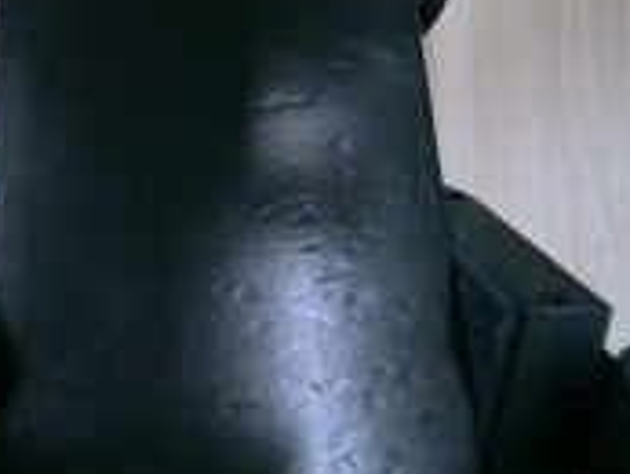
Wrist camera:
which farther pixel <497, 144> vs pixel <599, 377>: Pixel <497, 144>.
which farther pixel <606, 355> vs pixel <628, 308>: Pixel <628, 308>.
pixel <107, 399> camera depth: 79 mm.
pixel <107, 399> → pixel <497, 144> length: 224 mm.
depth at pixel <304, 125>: 93 mm.
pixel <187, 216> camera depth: 87 mm.
